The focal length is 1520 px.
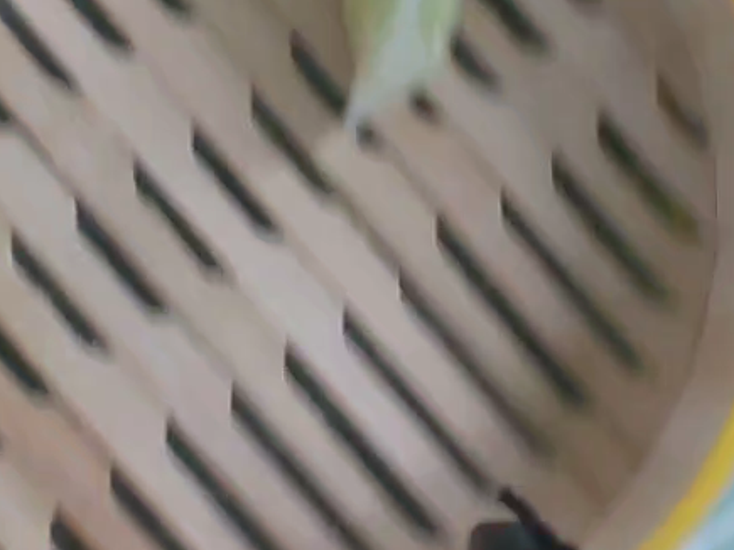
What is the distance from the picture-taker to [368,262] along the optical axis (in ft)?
0.973

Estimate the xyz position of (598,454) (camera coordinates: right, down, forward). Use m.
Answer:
(0.044, 0.034, 0.294)

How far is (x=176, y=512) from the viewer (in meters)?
0.287

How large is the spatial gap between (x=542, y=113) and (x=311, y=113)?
4.5cm

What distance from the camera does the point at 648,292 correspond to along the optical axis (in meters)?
0.302

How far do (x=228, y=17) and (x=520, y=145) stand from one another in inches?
2.45

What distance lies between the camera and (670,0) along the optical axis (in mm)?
283

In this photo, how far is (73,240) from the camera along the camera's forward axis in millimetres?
289

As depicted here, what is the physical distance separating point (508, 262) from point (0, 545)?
4.35 inches

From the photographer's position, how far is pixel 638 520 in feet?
0.903

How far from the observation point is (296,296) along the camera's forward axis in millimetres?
293

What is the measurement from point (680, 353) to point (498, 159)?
5.1 centimetres

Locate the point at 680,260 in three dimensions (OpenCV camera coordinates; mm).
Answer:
(61, -3, 298)

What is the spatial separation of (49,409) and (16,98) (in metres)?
0.060

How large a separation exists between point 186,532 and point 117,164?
0.235 feet

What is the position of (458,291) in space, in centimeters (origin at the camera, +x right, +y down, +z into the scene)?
(1.8, 0.3, 29.9)

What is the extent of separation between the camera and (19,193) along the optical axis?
28.7 centimetres

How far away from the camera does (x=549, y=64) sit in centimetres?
29.4
